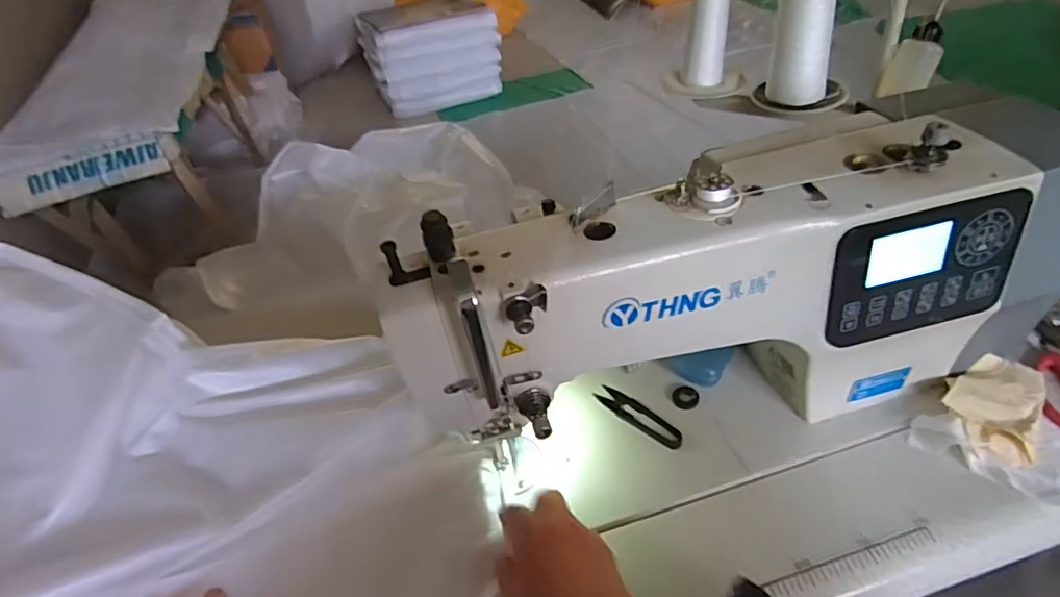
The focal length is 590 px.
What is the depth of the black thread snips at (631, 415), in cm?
55.1
